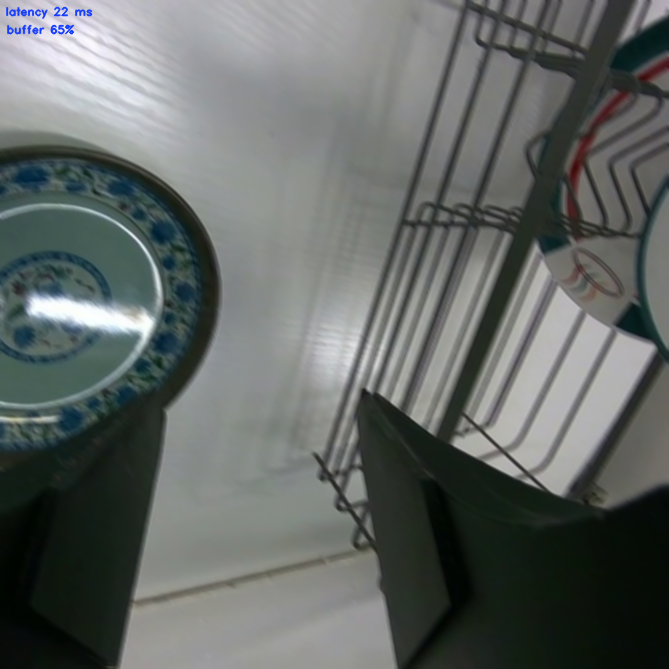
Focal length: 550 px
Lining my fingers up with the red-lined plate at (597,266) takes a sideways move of 8.6 inches right.
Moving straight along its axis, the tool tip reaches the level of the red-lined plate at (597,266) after 7.2 inches.
